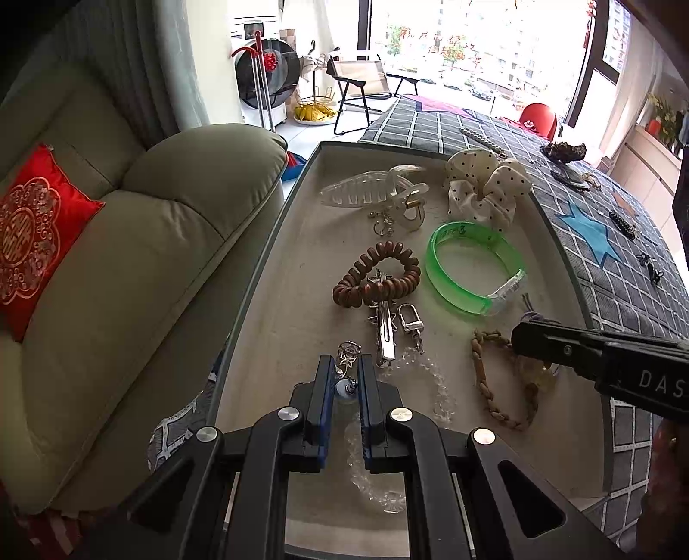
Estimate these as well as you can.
camera-nearest of the small silver earring at (346,366) and the polka-dot scrunchie at (486,189):
the small silver earring
the beige sofa at (128,258) camera distance:
30.1 cm
relative depth pixel (295,102) wrt pixel (416,361):
148.0 cm
estimated depth of the shallow beige tray at (276,276):
15.5 cm
pixel (398,221) camera depth:
19.3 cm
